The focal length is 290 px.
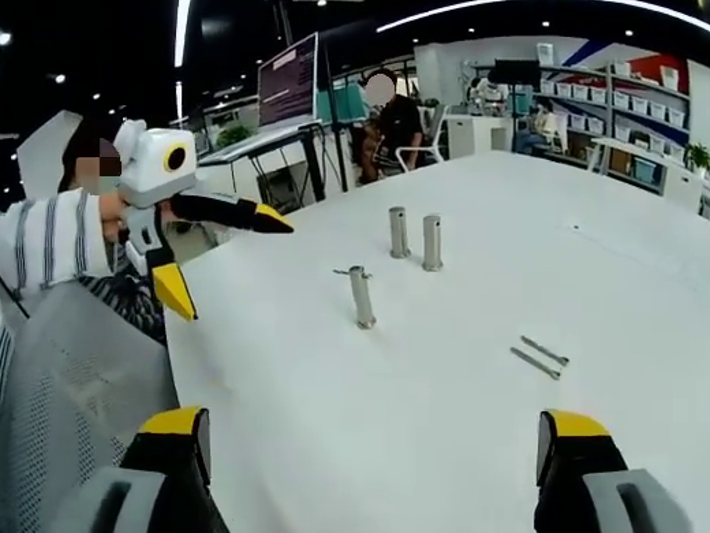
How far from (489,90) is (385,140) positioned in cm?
292.8

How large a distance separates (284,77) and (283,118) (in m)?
0.126

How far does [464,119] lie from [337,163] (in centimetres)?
187.3

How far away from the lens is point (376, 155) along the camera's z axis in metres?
2.236

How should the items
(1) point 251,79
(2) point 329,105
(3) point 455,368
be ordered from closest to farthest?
1. (3) point 455,368
2. (2) point 329,105
3. (1) point 251,79

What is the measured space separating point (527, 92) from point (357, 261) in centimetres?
553.3

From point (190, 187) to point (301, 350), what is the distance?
0.665ft

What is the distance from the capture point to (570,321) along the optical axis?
0.223 metres

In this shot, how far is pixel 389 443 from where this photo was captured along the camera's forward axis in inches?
6.61

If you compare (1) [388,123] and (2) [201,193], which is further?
(1) [388,123]

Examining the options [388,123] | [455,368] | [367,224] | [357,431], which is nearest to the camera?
[357,431]

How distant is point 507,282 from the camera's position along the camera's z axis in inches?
11.57

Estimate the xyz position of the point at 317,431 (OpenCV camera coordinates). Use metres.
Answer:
(-0.028, 0.119, 0.184)

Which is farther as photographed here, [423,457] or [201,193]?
[201,193]

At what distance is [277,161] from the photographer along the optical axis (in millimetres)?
1896

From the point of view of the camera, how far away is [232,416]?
0.202 m

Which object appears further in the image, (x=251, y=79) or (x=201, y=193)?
(x=251, y=79)

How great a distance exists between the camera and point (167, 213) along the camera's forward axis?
252 millimetres

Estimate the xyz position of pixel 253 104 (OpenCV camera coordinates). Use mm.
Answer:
(-1906, -3075, 4605)

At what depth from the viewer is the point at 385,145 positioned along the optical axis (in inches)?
84.05

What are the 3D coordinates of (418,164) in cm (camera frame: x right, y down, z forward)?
(48.8, -79.7, 212.2)

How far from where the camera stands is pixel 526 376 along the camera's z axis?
189 mm

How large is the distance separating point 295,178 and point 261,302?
82.69 inches
